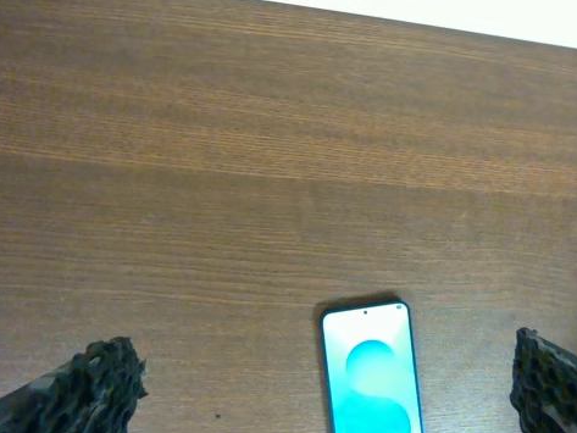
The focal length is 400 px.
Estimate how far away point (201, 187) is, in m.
0.32
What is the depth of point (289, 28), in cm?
33.7
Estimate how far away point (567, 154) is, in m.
0.38
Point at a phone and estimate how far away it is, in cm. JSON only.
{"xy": [367, 332], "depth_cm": 32.7}
